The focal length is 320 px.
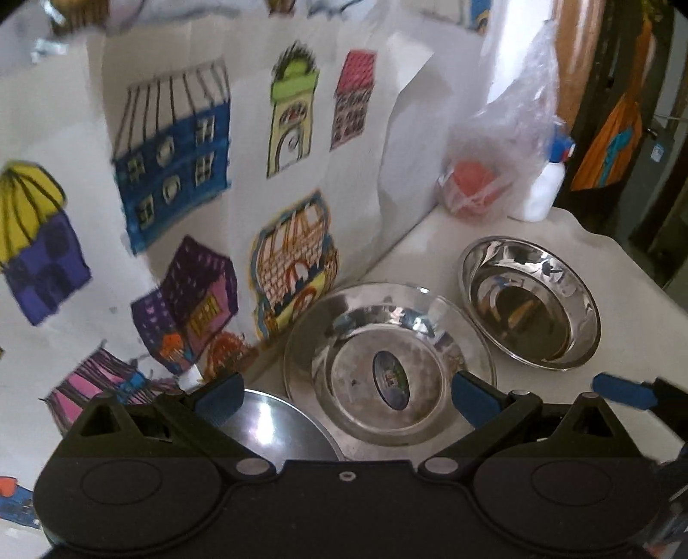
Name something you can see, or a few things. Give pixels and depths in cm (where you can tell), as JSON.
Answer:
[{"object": "smaller bowl", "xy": [275, 430], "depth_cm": 17.6}, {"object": "shallow plate", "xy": [387, 344], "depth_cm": 26.4}, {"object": "clear plastic bag", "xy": [477, 189]}, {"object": "white bottle", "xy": [544, 189], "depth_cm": 35.6}, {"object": "deeper bowl", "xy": [531, 301], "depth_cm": 29.5}]

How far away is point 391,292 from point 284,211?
0.131 meters

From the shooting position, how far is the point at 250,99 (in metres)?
0.113

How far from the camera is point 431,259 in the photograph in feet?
1.106

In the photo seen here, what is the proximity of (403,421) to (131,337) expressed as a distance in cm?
18.7

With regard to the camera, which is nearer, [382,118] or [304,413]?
[304,413]

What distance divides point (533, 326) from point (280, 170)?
266 mm

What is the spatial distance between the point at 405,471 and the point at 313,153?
16.4 cm

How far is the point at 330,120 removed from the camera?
165 millimetres

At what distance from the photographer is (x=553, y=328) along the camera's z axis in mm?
275

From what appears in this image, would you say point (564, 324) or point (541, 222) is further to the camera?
point (541, 222)

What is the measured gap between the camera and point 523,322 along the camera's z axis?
0.913 feet

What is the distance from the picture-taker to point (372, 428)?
8.57 inches

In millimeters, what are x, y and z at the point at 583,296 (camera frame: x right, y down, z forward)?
(257, 0, 280)

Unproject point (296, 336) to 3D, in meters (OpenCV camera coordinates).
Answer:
(-0.037, 0.029, 0.236)

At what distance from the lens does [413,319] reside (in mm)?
276

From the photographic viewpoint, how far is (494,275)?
300mm

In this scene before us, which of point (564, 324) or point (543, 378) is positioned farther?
point (564, 324)
